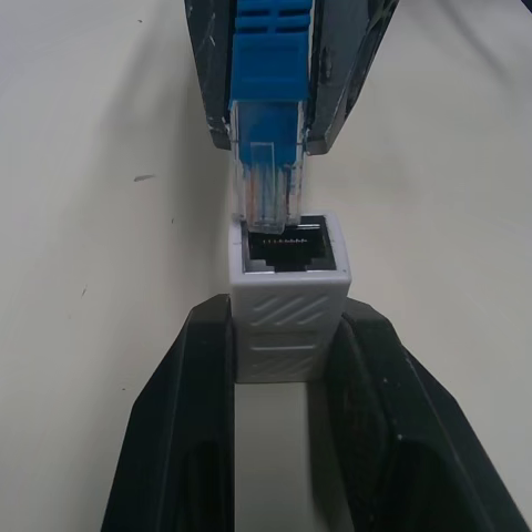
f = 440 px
Estimate the camera's range to the white coupler. Measure in centimetres. A rough figure will do. Format: JSON
Answer:
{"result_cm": 7}
Determine whether the white coupler is narrower than 3.1 cm. Format: JSON
Answer:
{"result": true}
